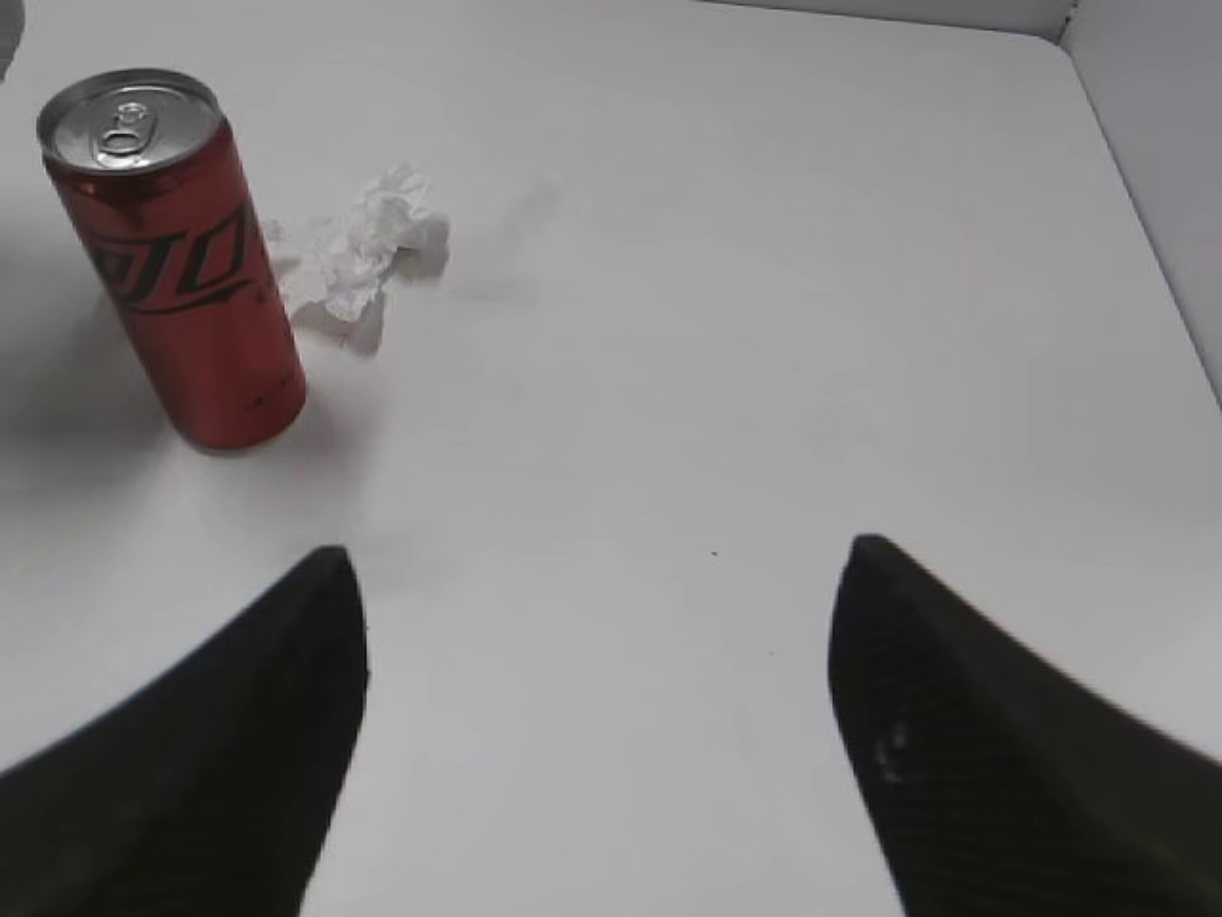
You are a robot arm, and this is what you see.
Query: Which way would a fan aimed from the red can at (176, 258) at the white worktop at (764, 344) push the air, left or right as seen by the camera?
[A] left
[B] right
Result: [B] right
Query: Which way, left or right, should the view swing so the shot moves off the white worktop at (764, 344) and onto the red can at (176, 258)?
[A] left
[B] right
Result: [A] left
